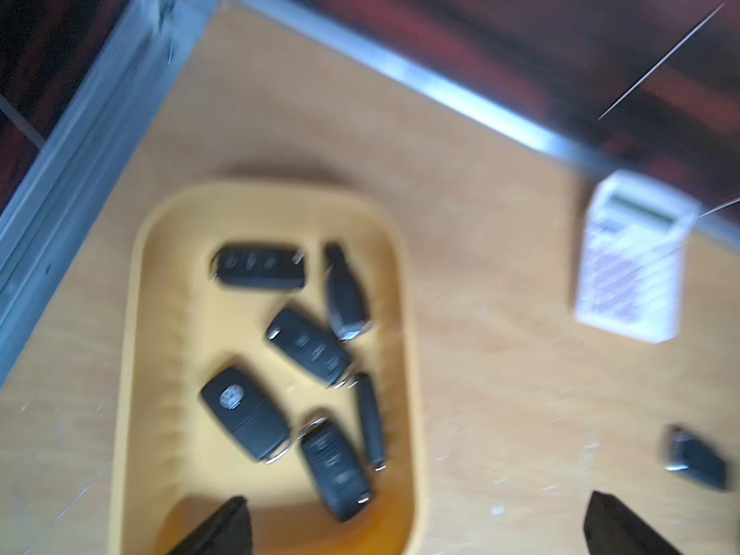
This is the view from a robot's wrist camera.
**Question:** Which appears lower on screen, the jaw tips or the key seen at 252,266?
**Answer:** In the photo, the jaw tips appear lower than the key seen at 252,266.

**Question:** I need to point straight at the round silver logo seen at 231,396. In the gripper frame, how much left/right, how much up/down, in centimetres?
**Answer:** The gripper should go 13.0 centimetres to the left and 7.2 centimetres down.

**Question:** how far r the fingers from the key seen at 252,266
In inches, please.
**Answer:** Approximately 9.3 inches.

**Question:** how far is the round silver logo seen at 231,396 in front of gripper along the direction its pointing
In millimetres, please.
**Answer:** 134 millimetres or so.

